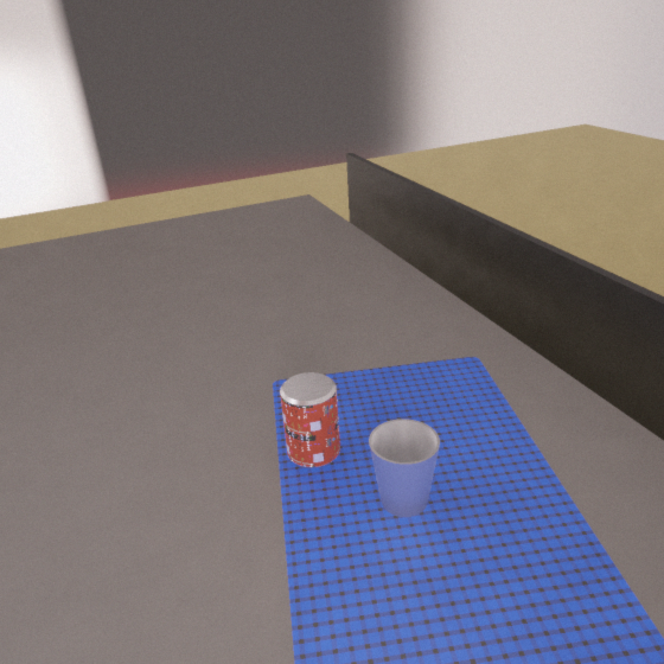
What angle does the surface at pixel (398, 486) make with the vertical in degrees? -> 8
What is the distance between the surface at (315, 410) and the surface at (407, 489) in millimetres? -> 151
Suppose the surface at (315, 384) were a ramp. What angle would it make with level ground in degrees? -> 0
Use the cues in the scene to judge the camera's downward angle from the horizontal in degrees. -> 29
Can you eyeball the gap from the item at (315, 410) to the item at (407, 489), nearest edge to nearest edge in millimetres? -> 74
